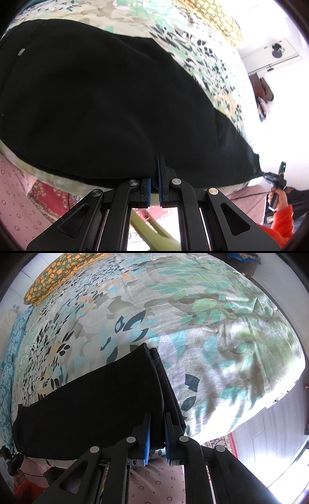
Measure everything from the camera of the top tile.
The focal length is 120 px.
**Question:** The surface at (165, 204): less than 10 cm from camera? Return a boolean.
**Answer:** True

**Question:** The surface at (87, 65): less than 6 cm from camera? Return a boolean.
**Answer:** False

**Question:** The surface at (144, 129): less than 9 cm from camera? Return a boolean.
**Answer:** False

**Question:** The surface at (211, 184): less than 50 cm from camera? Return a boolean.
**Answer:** True

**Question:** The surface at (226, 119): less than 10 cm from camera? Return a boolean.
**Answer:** False

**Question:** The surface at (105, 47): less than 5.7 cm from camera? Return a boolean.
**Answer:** False

